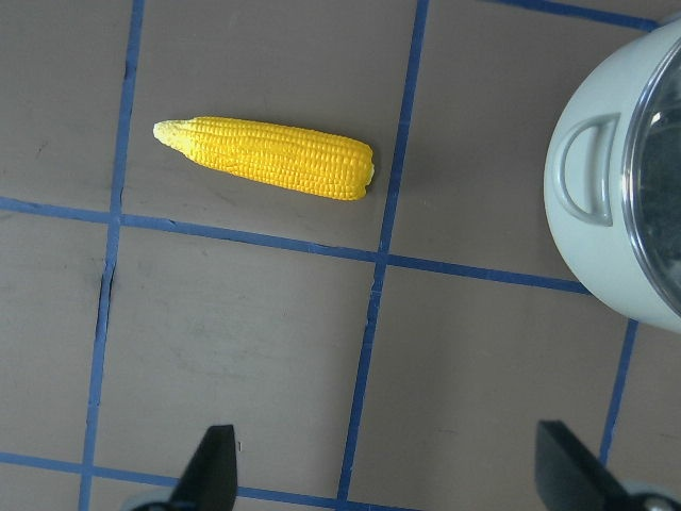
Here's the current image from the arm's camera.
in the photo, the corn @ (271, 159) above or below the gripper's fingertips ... above
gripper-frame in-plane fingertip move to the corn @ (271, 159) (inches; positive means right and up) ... (-2.7, 4.3)
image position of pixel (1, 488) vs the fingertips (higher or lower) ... lower
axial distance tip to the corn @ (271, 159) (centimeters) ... 24.1
